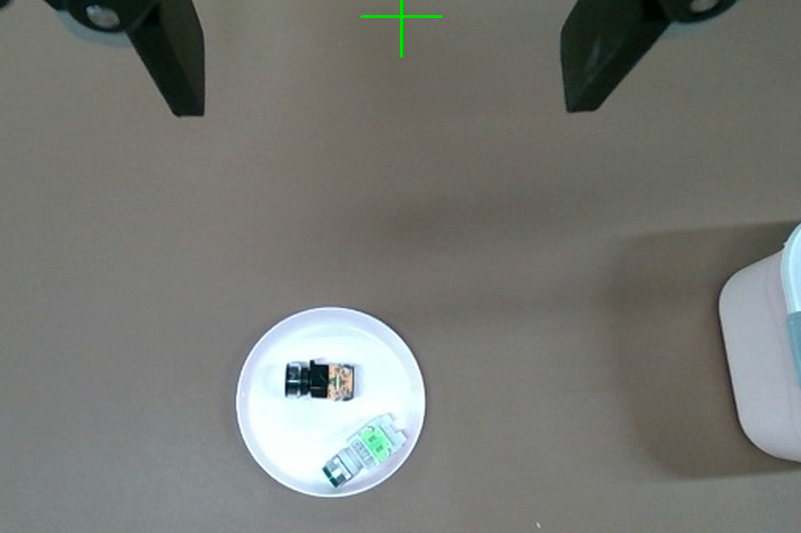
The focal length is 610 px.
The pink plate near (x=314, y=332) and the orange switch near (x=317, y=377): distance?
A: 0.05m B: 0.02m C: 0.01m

A: 0.05m

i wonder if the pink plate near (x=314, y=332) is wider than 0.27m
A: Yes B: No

B: No

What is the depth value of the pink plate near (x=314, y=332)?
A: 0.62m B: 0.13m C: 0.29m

A: 0.62m

